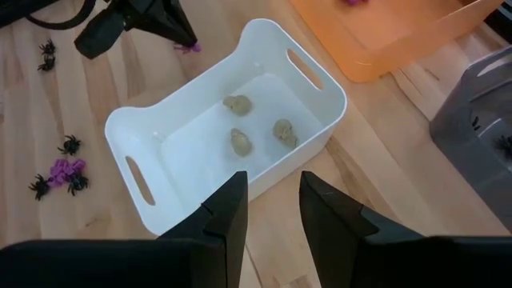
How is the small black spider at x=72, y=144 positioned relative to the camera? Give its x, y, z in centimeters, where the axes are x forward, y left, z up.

(34.0, 24.0, -0.3)

